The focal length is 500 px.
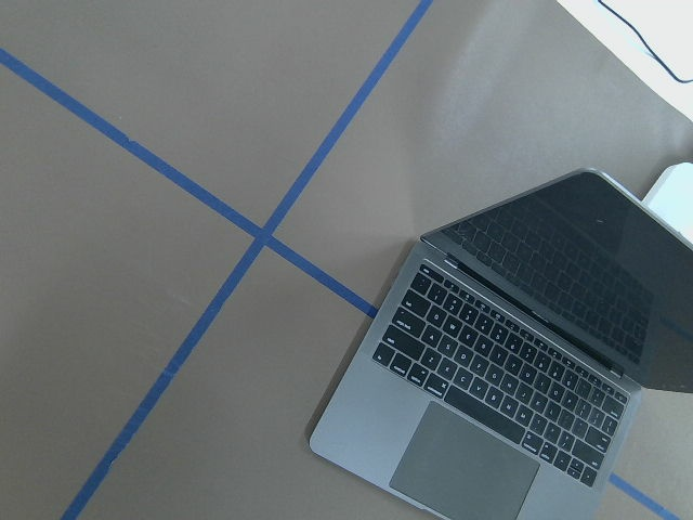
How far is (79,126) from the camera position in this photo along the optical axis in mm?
406

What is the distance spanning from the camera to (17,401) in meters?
0.38

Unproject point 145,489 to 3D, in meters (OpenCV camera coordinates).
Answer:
(-0.161, 0.182, 0.403)

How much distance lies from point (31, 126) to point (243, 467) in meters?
0.33

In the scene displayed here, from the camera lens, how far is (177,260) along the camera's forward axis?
1.379 feet

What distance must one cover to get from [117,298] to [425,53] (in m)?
0.36

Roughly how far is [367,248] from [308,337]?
3.86 inches

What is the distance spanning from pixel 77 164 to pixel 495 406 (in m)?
0.43

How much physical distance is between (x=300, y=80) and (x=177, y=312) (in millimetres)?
233

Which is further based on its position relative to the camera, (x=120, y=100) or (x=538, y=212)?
(x=120, y=100)

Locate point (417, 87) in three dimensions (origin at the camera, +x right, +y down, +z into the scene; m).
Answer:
(0.069, -0.171, 0.490)

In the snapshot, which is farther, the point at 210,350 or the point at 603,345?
the point at 603,345

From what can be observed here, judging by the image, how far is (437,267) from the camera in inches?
18.75

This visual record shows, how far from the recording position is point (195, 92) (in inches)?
17.02

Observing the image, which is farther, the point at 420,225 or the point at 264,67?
the point at 420,225

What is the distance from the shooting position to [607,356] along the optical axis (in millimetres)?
505

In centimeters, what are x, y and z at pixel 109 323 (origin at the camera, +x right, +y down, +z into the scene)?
(-19.0, 4.9, 40.3)

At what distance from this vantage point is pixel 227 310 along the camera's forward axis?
0.43 metres

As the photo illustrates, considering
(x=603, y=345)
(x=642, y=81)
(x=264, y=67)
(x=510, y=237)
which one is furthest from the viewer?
(x=642, y=81)

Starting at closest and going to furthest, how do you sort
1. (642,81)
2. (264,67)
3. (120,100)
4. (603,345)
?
(120,100)
(264,67)
(603,345)
(642,81)

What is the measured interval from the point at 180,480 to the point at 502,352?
0.31 meters

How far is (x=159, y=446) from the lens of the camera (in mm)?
408

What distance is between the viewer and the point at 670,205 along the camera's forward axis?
55.7 cm
